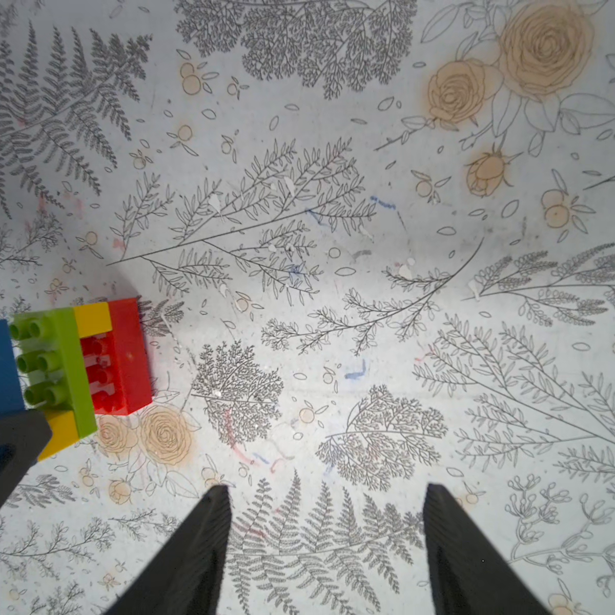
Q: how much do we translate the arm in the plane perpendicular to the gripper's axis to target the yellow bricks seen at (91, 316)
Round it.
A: 13 centimeters to the left and 0 centimeters up.
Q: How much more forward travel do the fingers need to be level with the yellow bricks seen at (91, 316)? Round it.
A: About 10 centimeters.
